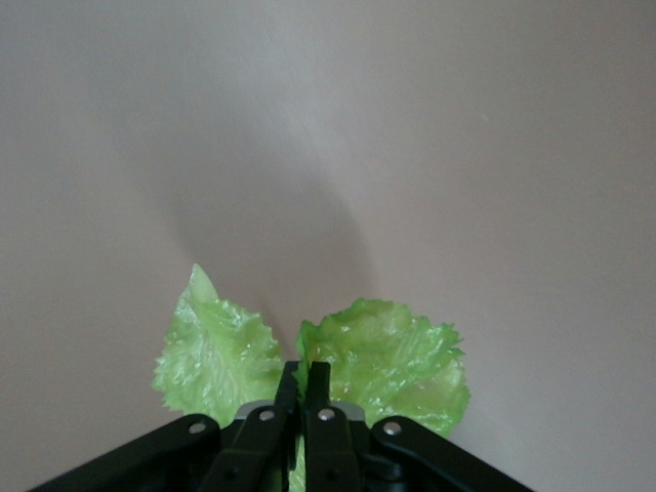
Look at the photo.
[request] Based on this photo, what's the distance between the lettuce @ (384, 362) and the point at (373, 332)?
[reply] Roughly 1.2 cm in a straight line.
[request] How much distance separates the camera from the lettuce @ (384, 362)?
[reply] Approximately 15.3 cm.
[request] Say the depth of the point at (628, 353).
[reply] I'd estimate 30.3 cm.
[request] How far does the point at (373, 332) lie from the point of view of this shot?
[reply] 15.6 cm from the camera.
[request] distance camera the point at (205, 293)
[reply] About 18.8 cm from the camera.
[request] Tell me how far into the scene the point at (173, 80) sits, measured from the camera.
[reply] About 31.6 cm.
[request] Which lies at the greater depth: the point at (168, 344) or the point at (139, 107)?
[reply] The point at (139, 107) is farther.
